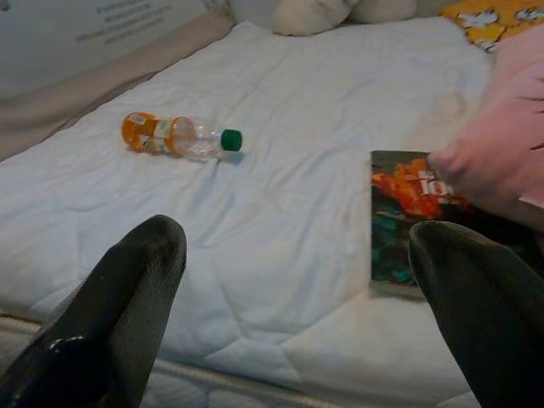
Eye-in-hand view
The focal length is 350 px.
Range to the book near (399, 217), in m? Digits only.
0.339
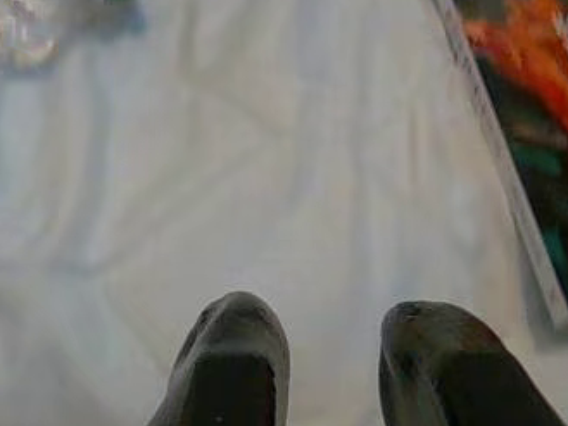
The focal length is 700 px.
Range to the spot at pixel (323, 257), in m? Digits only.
0.250
